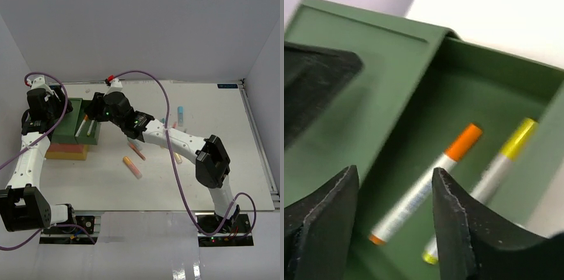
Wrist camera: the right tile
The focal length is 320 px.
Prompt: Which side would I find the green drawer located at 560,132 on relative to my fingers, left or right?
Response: right

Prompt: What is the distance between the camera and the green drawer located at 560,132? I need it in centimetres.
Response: 17.9 cm

